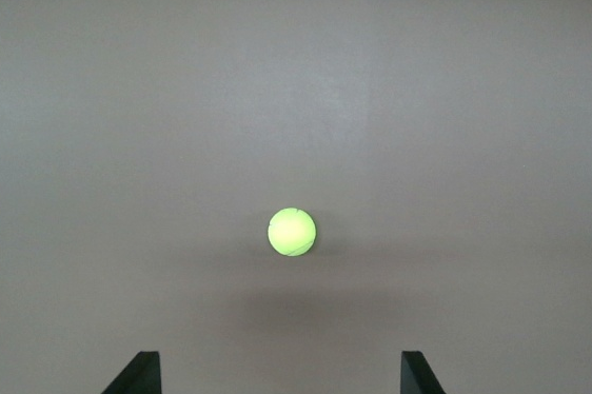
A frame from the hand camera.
* **the yellow-green tennis ball width (real):** 6.4 cm.
